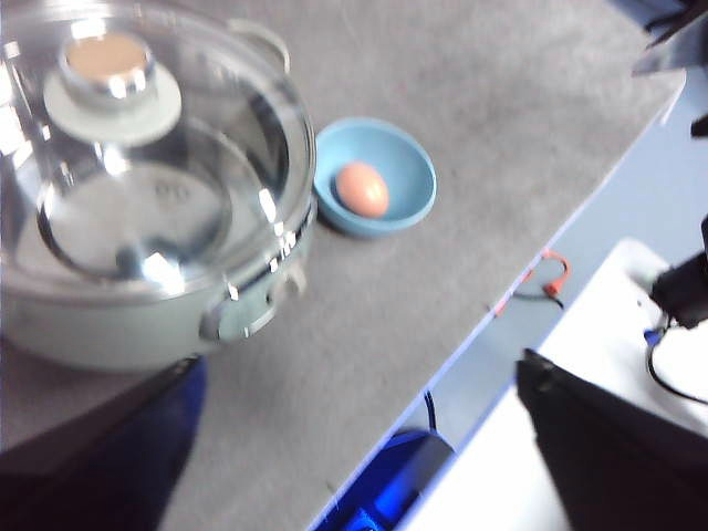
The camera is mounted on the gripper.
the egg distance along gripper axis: 33.6 centimeters
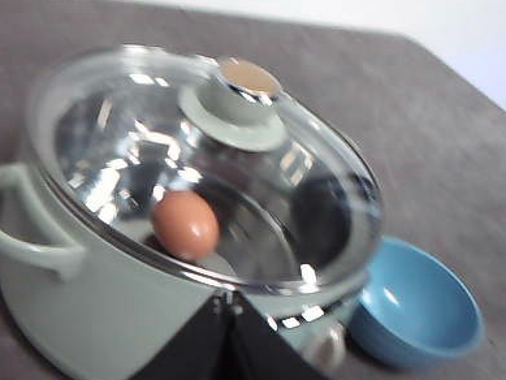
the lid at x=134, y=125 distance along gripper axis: 31.4 centimeters
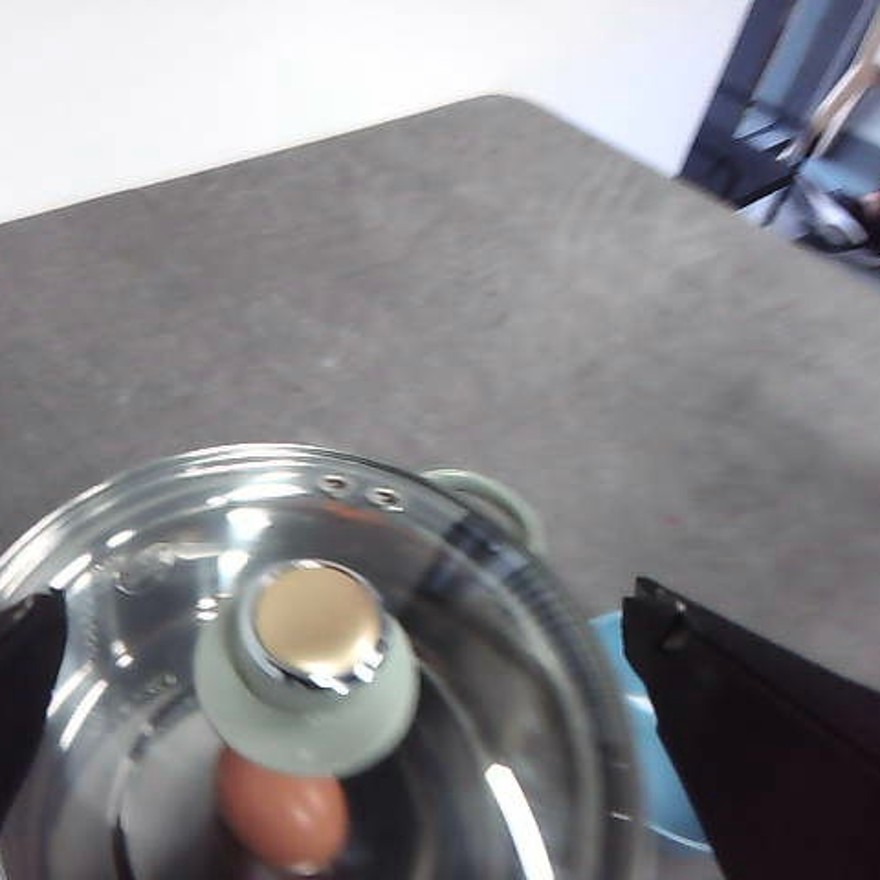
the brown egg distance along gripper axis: 13.5 centimeters
